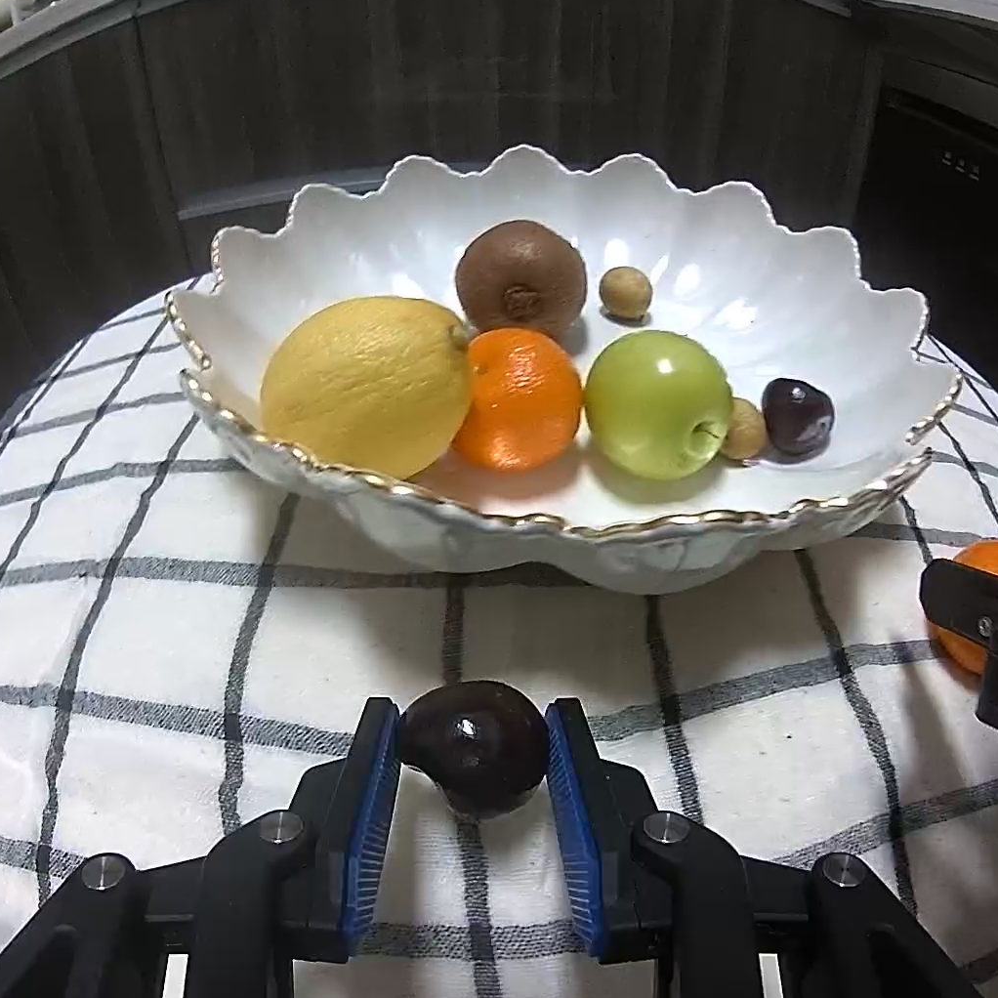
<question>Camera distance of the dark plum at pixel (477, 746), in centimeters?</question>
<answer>10.6 centimeters.</answer>
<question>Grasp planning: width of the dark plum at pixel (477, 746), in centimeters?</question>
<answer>2.8 centimeters.</answer>
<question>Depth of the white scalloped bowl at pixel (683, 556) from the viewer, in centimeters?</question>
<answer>11.4 centimeters.</answer>
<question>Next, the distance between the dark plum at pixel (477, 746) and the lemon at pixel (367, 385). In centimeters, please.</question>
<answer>8.7 centimeters.</answer>
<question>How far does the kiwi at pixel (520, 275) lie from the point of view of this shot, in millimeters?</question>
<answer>214 millimeters.</answer>
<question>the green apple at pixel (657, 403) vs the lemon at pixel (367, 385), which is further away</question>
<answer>The green apple.</answer>
